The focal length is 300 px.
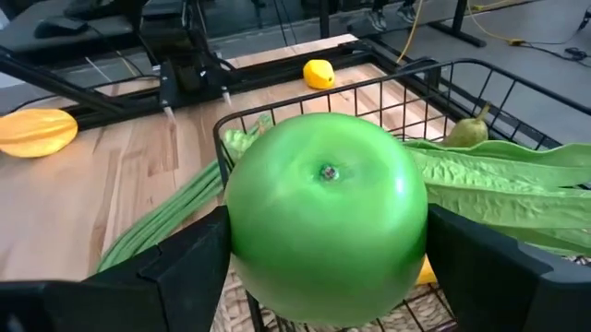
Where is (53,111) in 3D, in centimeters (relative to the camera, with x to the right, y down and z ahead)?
(-38.5, -8.4, 45.9)

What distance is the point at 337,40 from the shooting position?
0.711 m

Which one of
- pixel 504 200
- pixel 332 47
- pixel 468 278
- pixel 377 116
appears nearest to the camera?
pixel 468 278

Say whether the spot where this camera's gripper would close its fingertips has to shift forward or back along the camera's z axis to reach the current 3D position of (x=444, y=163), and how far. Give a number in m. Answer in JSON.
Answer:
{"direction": "forward", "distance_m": 0.110}

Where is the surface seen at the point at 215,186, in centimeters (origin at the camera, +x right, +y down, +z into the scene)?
(-10.5, 2.7, 36.9)

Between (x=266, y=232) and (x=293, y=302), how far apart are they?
0.024 meters

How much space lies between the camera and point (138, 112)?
0.517 meters

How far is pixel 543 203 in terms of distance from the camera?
0.198 m

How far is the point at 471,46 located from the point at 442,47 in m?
0.239

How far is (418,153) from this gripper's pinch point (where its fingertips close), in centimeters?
14.4

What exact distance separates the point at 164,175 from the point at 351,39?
532 mm

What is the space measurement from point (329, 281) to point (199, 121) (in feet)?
1.517

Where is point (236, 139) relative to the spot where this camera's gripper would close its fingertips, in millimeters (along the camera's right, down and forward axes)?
(-64, -40, 138)

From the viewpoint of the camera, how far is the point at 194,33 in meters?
0.472

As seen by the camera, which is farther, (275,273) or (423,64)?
(423,64)

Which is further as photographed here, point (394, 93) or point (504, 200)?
point (394, 93)

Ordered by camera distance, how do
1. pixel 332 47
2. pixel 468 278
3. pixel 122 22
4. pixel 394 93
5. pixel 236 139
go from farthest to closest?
pixel 122 22
pixel 332 47
pixel 394 93
pixel 236 139
pixel 468 278

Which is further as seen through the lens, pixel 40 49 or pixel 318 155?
pixel 40 49

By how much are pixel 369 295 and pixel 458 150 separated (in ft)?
0.604

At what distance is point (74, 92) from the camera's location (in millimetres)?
471

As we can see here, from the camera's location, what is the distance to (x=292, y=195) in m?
0.087

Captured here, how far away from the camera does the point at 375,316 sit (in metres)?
0.095

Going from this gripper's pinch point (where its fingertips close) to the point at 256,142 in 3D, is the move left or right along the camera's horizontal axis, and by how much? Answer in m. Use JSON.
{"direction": "left", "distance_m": 0.026}

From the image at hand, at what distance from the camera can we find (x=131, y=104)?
518 mm

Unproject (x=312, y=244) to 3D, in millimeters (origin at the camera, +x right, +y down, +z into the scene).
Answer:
(3, 22, 84)

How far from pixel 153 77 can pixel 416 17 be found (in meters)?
2.840

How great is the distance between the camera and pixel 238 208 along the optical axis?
94 millimetres
